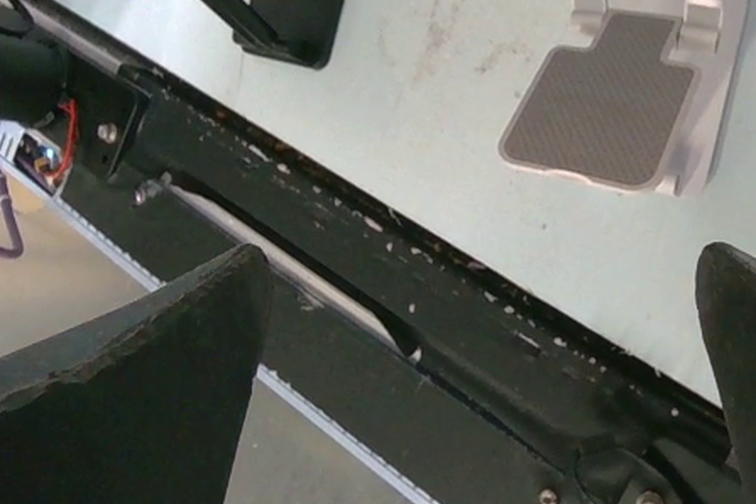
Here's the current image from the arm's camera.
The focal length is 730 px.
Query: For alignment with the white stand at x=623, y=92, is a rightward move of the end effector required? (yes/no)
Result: Yes
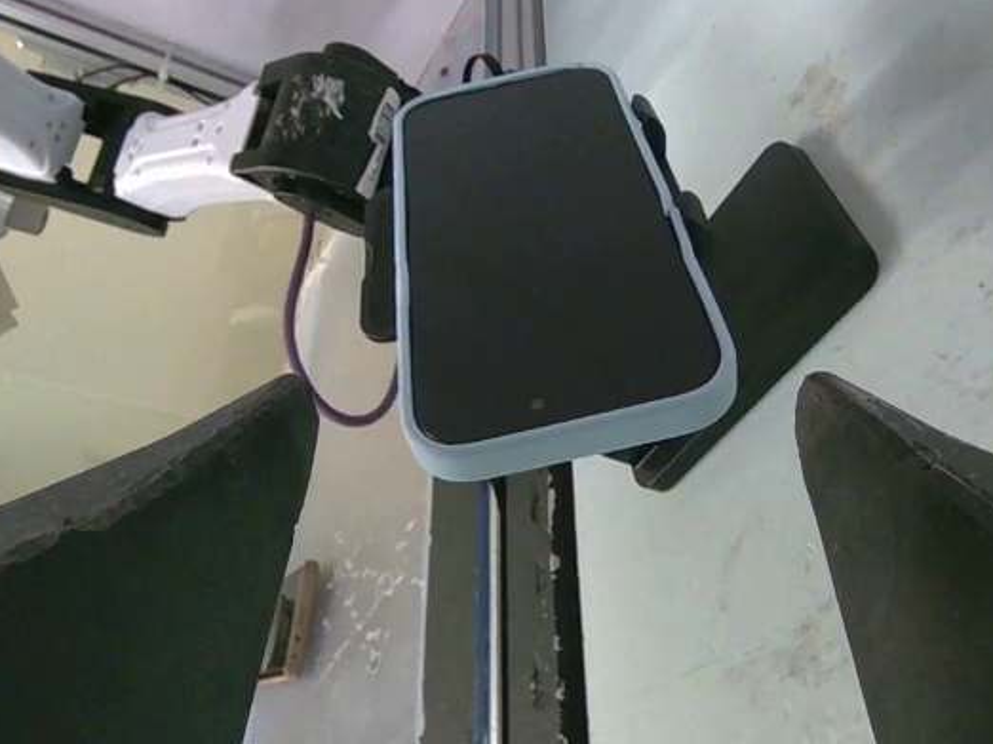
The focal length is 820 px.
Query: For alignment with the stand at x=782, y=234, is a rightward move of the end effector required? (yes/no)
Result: Yes
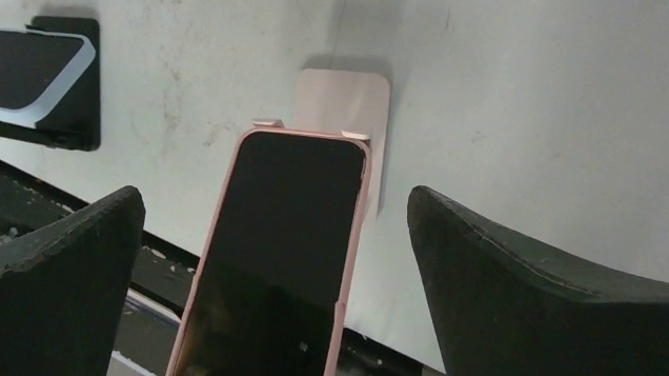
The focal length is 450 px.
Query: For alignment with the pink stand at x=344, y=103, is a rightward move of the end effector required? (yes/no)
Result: Yes
